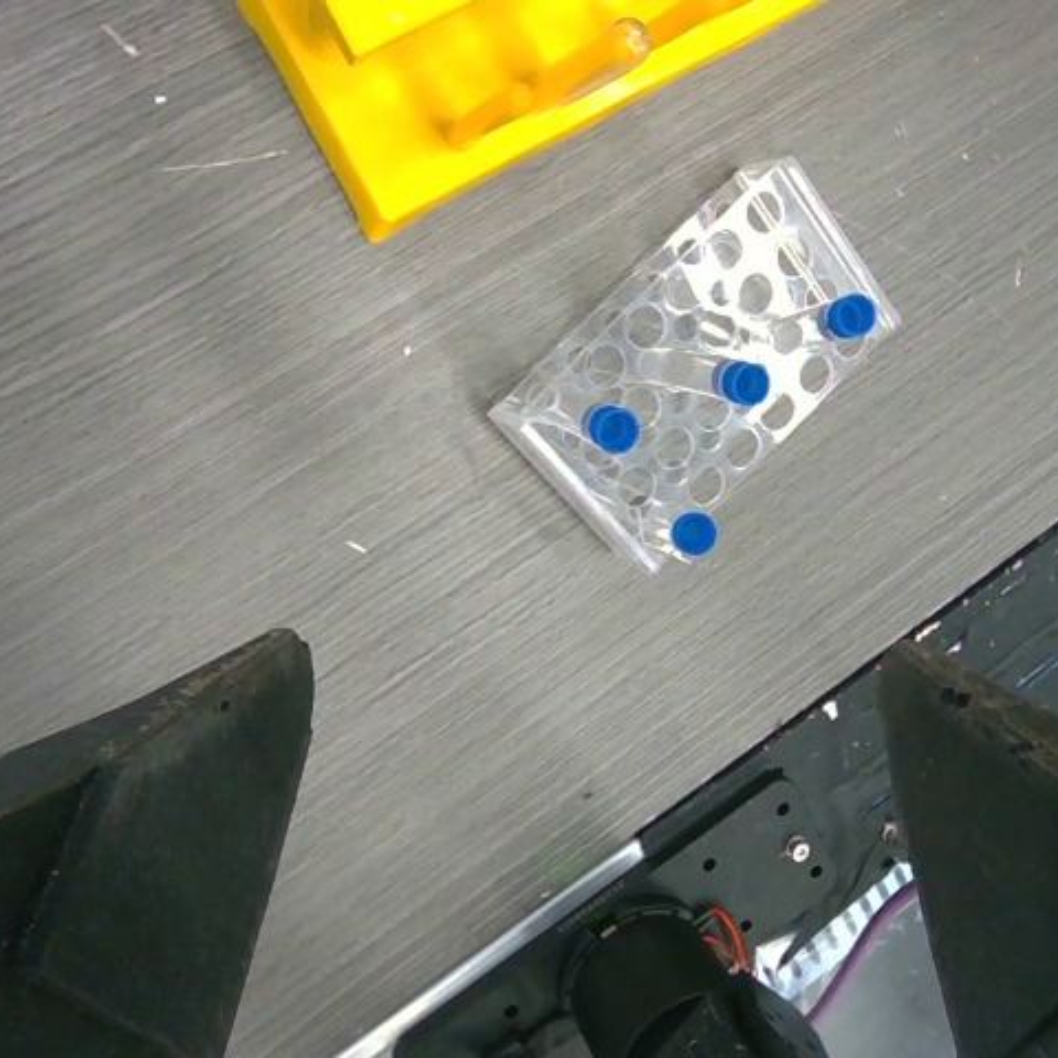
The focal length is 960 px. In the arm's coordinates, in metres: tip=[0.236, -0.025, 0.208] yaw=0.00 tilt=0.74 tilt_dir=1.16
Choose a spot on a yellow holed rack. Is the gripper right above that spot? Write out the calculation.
Yellow holed rack: at (441, 87)
Where the gripper would land: (406, 476)
Gap right in the picture ≈ 0.013 m
Gap up in the picture ≈ 0.123 m
Picture right, in the arm's axes = (cos(yaw), sin(yaw)) = (cos(0.00), sin(0.00)) = (1.000, 0.000)
Picture up, in the arm's axes = (-sin(yaw), cos(yaw)) = (0.000, 1.000)
Move = gap right · picture right + gap up · picture up = 0.013 · (1.000, 0.000) + 0.123 · (0.000, 1.000) = (0.013, 0.123) m
New position = tip + move = (0.236, -0.025) + (0.013, 0.123) = (0.249, 0.098) m
Length of the move = √(0.013² + 0.123²) = 0.124 m
Lined up (within 0.02 m)? 0.124 ≥ 0.02, so no
